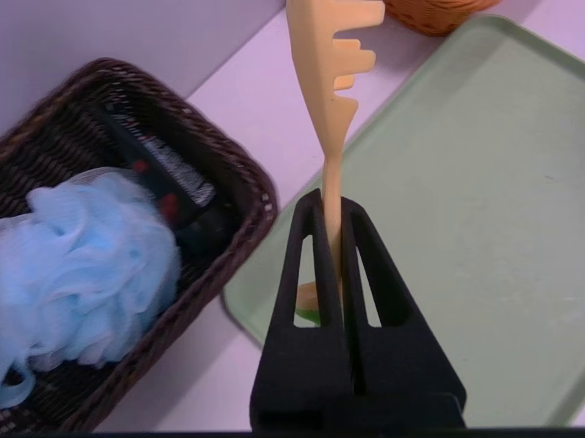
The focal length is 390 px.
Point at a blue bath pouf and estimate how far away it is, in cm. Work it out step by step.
Location: (80, 268)
Opposite edges: (28, 193), (103, 365)
Apparent size = √((103 − 28)² + (365 − 193)²) = 188 px
Actual size ≈ 12.9 cm
Depth = focal length × actual size ÷ apparent size = 390 × 12.9 ÷ 188 = 26.8 cm
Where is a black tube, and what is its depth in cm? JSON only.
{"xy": [165, 177], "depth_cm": 28.7}
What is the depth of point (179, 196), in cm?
29.0
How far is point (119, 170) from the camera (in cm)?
30.9
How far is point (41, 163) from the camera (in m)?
0.313
